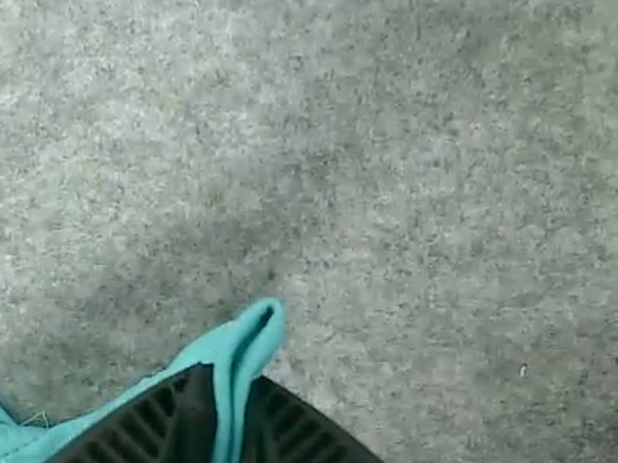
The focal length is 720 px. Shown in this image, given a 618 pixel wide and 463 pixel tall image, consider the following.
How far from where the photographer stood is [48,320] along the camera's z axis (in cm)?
22.1

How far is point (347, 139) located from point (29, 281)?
0.351 feet

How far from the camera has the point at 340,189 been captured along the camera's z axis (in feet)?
0.709

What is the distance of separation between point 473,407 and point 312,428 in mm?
122

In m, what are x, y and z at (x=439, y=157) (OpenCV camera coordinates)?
(0.038, -0.022, 0.215)

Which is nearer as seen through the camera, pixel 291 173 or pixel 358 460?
pixel 358 460

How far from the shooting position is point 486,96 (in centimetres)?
21.4

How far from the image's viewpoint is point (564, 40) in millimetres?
213

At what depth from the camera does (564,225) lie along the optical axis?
217 millimetres

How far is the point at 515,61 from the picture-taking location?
0.699 feet

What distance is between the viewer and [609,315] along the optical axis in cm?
21.8

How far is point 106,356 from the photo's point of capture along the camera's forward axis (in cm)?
22.2

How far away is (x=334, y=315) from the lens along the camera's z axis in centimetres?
21.9

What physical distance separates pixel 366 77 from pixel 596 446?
0.133m

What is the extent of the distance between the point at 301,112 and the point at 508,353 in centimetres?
9.6

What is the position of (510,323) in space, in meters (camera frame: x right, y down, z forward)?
(0.061, 0.028, 0.219)

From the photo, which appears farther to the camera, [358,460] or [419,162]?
[419,162]

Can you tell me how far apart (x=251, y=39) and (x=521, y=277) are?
0.106 metres

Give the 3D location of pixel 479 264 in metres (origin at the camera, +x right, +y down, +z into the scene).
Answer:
(0.051, 0.010, 0.218)

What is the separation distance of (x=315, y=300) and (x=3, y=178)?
0.335 ft
